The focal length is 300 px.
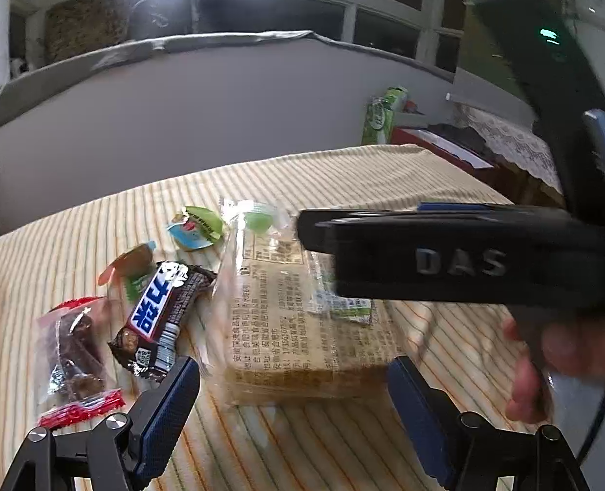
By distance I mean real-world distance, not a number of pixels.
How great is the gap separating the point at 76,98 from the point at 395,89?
35.23 inches

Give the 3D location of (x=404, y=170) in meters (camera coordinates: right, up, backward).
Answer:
(0.133, 0.100, -0.369)

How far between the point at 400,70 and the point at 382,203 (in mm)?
837

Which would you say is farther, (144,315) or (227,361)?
(144,315)

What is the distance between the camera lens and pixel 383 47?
5.221 feet

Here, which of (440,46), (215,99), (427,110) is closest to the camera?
(215,99)

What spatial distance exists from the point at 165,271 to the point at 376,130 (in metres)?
0.891

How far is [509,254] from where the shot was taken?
0.183ft

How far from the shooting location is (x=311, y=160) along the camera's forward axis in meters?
0.361

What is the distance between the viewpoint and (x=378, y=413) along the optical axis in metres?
0.122

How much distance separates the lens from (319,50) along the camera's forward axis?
693 millimetres

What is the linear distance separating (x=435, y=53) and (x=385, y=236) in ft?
7.716

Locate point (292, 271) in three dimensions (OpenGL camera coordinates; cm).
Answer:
(-0.5, -1.2, -14.4)

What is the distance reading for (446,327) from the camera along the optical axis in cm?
16.8

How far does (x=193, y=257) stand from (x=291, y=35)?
70.1 cm

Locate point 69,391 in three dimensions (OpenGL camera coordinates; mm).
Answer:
(-111, -65, -98)

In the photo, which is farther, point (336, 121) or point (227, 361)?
point (336, 121)

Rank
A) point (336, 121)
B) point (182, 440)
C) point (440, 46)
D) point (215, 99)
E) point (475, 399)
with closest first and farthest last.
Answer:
point (182, 440) < point (475, 399) < point (215, 99) < point (336, 121) < point (440, 46)

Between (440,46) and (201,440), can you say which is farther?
(440,46)

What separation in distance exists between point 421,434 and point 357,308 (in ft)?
0.232

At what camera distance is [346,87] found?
805 mm

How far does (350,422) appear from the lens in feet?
0.387

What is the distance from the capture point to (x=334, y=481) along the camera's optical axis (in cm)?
9.5
